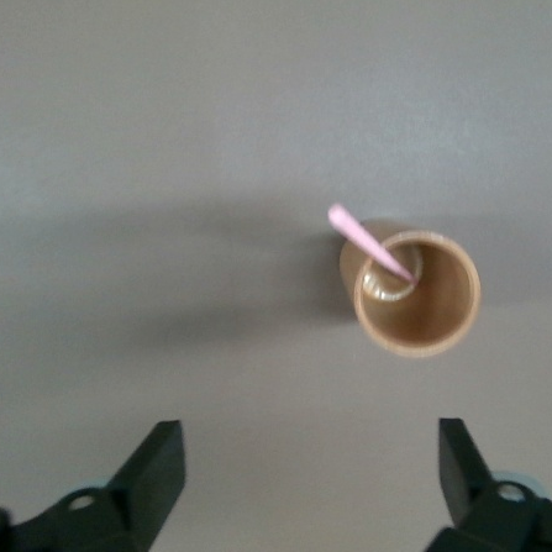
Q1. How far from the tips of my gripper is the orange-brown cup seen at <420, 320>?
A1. Distance from the claw tips to the orange-brown cup seen at <420, 320> is estimated at 0.225 m.

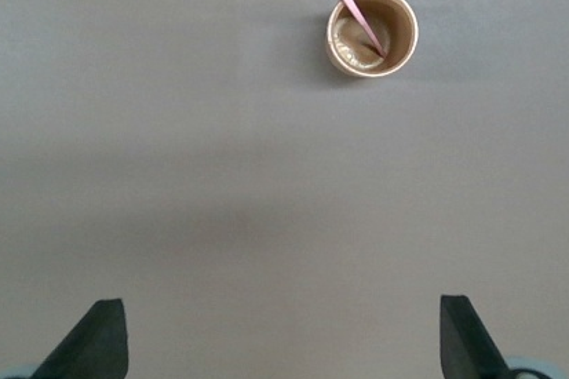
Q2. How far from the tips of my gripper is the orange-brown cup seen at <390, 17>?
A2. Distance from the claw tips to the orange-brown cup seen at <390, 17> is estimated at 0.396 m.

